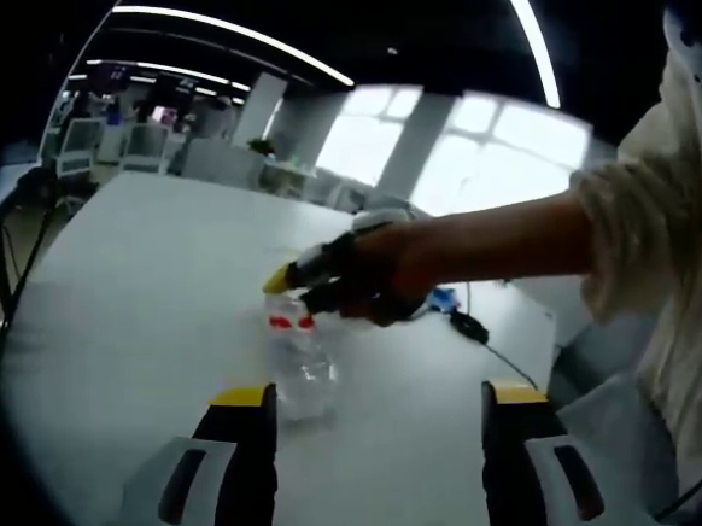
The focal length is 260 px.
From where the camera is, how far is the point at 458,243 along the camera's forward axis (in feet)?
0.588

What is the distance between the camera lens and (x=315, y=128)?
184.49 inches

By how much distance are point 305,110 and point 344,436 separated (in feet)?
20.262

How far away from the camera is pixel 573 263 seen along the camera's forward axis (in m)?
0.136

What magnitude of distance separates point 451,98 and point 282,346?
364.2 cm

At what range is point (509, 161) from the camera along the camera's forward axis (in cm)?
221.0

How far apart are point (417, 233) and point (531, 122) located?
3.056m

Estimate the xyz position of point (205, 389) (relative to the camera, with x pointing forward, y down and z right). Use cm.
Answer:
(18.0, 10.7, -13.1)

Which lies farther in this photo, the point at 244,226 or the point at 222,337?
the point at 244,226

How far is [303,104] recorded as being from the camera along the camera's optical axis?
5.187 meters

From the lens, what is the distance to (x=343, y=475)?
15.2 centimetres

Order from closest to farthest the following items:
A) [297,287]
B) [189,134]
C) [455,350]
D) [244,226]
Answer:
[297,287]
[455,350]
[244,226]
[189,134]

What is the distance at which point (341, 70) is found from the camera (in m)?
3.913

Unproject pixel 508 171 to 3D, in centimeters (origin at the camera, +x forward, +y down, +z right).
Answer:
(222.2, -99.6, 163.8)

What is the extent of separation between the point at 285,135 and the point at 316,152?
1687 mm

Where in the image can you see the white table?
(132, 329)

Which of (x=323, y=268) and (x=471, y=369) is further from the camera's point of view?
(x=471, y=369)

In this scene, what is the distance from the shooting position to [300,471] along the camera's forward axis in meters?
0.145
